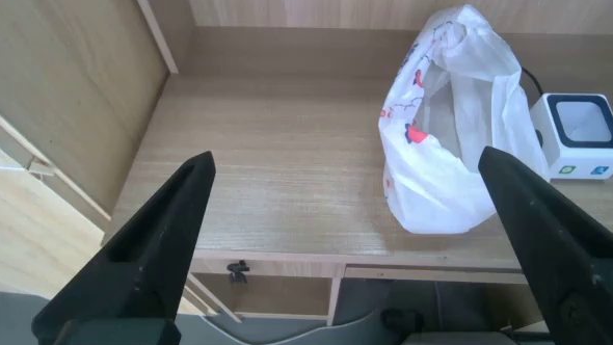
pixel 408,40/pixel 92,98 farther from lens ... Pixel 408,40
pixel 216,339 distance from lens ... 1038 mm
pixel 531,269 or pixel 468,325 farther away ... Pixel 468,325
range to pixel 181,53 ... 637 mm
